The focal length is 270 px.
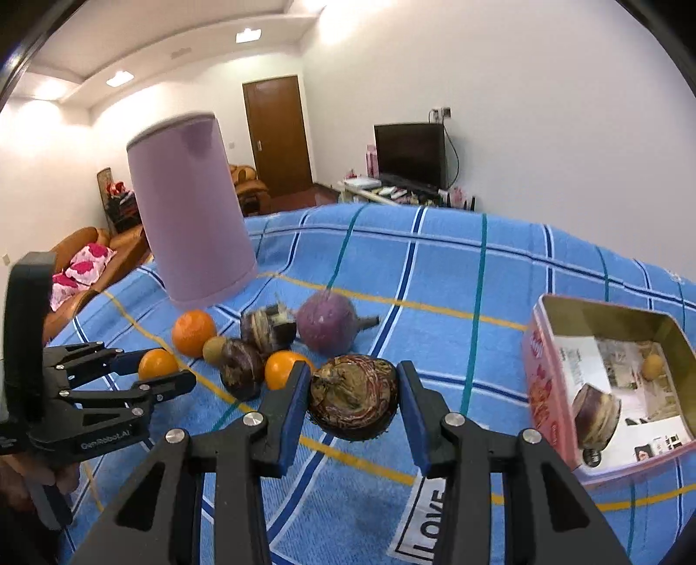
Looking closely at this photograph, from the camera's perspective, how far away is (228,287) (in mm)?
301

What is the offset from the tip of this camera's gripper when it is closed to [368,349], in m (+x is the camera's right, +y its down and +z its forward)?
(0.013, 0.004, 0.087)

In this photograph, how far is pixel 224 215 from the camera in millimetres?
274

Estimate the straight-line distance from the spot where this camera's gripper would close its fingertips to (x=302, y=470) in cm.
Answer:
7.3

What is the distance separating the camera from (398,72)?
1.50m

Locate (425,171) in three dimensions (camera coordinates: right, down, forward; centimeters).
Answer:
(49.3, -84.7, 158.0)

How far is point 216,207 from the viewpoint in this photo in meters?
0.26

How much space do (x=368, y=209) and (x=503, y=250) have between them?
6.77 inches

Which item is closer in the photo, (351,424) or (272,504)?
(351,424)

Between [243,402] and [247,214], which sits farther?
[247,214]

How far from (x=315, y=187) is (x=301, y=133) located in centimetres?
98.1

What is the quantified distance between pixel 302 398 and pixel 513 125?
5.027 ft

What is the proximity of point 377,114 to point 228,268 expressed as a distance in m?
2.38

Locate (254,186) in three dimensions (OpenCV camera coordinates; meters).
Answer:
(-1.226, -1.433, 3.004)

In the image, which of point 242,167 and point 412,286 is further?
point 242,167

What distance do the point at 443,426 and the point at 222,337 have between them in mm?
201

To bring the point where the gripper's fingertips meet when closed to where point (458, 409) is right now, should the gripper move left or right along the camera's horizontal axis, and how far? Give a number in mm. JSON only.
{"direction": "right", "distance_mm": 70}

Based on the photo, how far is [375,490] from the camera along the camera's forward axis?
0.12 meters

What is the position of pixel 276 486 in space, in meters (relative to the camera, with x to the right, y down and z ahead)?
(-0.045, 0.111, 0.126)

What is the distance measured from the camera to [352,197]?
7.545 ft

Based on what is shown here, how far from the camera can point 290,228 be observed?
357mm

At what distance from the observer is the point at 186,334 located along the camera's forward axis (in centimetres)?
20.9

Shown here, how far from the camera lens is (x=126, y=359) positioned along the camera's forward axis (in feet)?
0.50

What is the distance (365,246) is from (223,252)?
0.17 m

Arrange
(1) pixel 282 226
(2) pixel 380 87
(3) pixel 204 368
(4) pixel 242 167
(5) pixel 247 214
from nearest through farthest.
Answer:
(3) pixel 204 368 → (1) pixel 282 226 → (2) pixel 380 87 → (5) pixel 247 214 → (4) pixel 242 167

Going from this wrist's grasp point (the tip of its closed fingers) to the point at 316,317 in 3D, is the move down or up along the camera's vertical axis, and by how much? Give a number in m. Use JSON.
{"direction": "up", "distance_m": 0.024}

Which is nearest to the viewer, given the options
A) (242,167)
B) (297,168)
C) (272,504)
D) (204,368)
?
(272,504)
